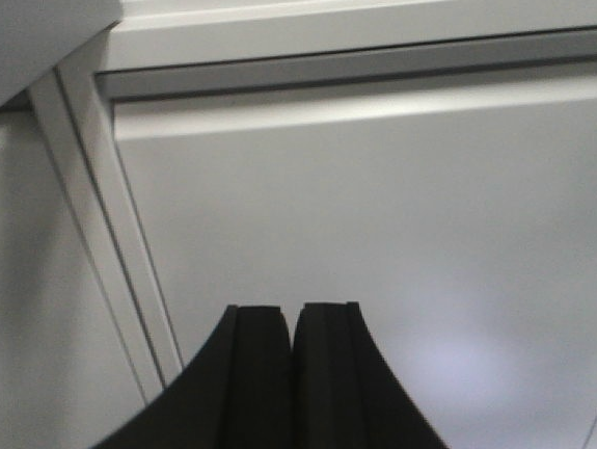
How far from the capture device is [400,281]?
16.74 inches

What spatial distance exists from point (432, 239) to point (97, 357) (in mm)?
312

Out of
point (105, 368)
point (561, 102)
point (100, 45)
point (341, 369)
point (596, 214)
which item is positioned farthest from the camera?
point (105, 368)

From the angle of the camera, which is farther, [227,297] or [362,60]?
[227,297]

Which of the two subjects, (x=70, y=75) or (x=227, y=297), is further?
(x=227, y=297)

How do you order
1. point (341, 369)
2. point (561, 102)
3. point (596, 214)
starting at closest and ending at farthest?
point (341, 369) → point (561, 102) → point (596, 214)

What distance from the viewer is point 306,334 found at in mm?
100

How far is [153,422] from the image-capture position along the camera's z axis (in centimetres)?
7.4

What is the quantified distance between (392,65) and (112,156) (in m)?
0.195

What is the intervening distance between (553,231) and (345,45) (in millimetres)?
222

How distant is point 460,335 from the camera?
1.536 ft

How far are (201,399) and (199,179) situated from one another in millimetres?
295

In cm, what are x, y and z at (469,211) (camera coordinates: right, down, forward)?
(12.8, -1.0, 38.6)

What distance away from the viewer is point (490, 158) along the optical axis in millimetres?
360

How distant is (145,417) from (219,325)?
0.029m

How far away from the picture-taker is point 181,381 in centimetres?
8.4

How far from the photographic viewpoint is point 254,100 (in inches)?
13.44

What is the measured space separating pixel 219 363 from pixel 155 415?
1.6 cm

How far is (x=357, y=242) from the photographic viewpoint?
1.312 feet

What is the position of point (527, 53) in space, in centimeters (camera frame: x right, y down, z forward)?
(14.3, -10.7, 32.2)

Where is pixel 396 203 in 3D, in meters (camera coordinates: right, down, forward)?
(0.072, -0.016, 0.379)

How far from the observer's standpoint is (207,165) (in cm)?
35.7

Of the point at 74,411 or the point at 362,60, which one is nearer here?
the point at 362,60
